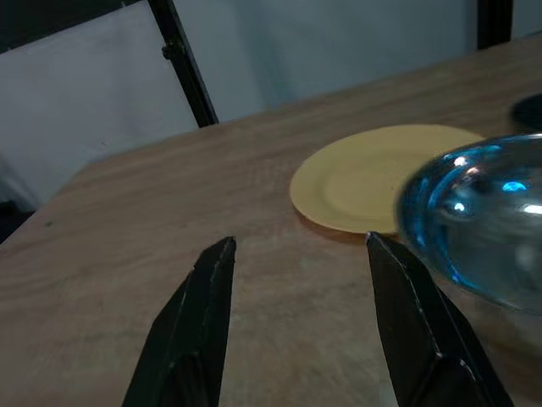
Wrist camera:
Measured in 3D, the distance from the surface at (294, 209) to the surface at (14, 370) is 264 millimeters.
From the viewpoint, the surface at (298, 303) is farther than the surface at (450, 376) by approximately 180 millimeters.
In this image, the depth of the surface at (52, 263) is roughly 386 millimeters.
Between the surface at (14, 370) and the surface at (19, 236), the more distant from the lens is the surface at (19, 236).
